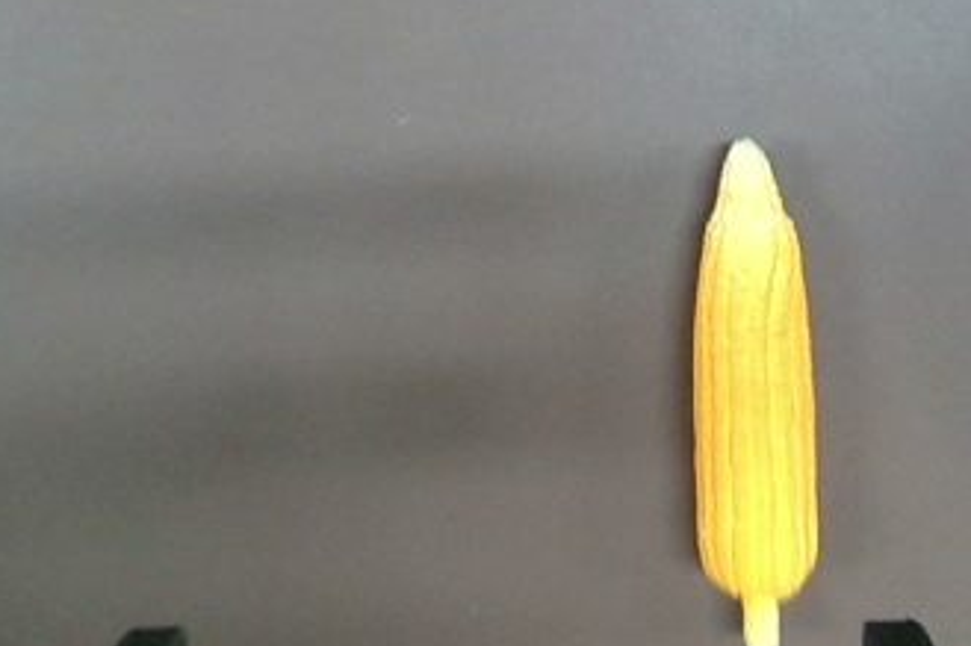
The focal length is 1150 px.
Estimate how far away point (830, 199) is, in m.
0.465
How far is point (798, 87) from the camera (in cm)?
46.0
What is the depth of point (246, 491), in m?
0.493
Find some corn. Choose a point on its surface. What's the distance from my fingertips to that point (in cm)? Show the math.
Where the fingertips would meet: at (531, 641), depth ≈ 16.4 cm
Corn: at (754, 384), depth ≈ 44.3 cm
Ahead = object depth − fingertip depth = 44.3 − 16.4 = 27.9 cm
Right of the fingertips ≈ 6.8 cm
Down from the fingertips ≈ 0.2 cm
Distance = √(ahead² + right² + down²) = √(27.9² + 6.8² + 0.2²) = 28.7 cm
